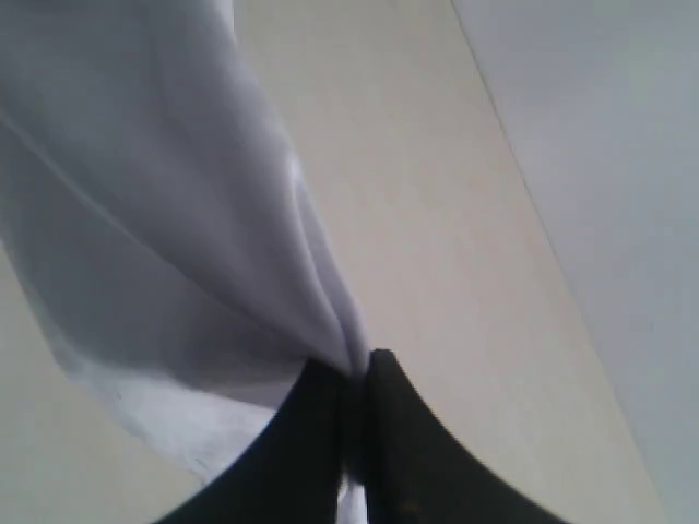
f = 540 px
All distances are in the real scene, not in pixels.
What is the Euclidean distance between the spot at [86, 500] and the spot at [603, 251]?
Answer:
547 mm
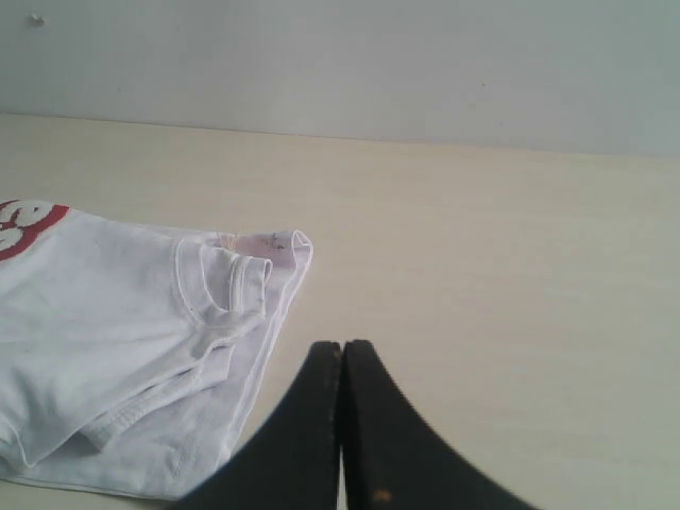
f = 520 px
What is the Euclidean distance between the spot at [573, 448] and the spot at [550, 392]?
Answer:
41 mm
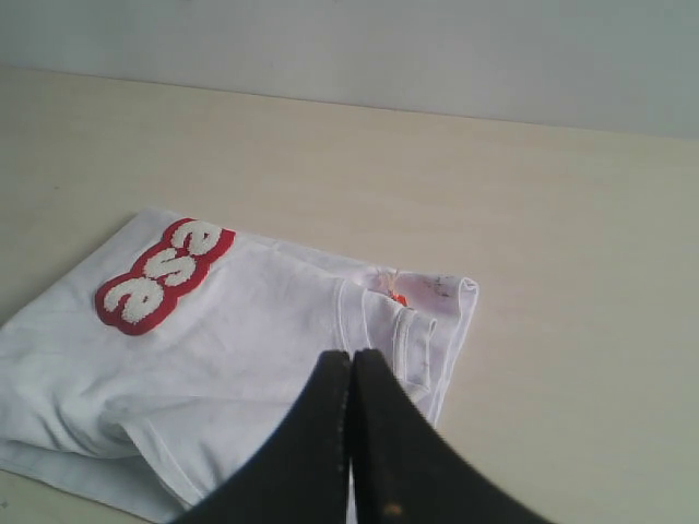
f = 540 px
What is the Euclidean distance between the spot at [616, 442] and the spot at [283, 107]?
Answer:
515 mm
